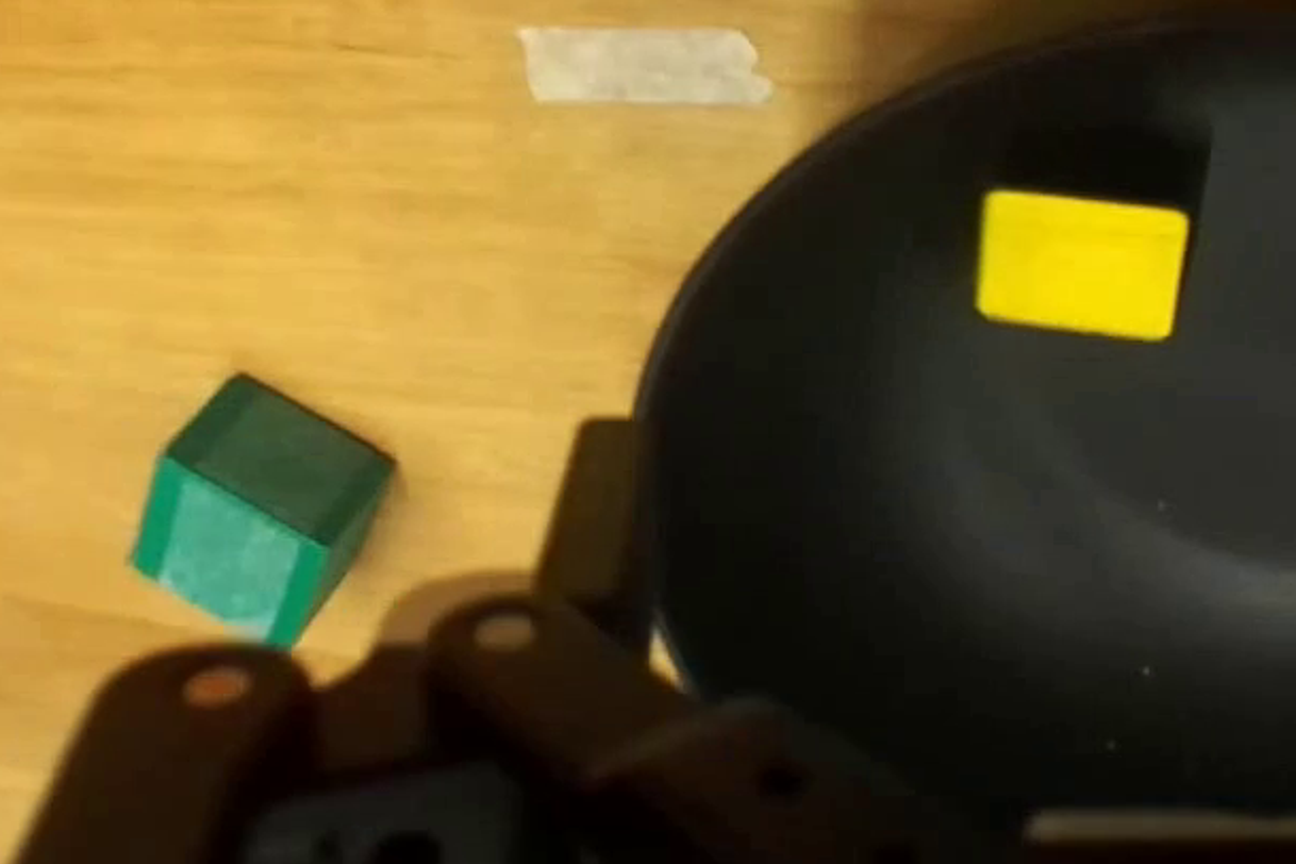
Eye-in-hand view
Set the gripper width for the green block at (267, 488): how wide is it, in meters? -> Roughly 0.040 meters.
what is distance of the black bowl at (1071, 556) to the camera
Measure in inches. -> Roughly 10.8 inches.
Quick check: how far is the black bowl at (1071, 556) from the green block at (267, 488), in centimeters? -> Roughly 15.4 centimeters.
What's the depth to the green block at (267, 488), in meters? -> Roughly 0.301 meters.
